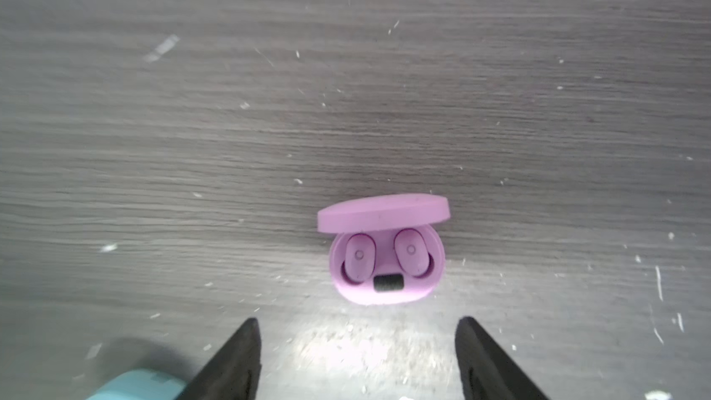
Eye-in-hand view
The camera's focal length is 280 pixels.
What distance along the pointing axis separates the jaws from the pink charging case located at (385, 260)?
approximately 4.2 cm
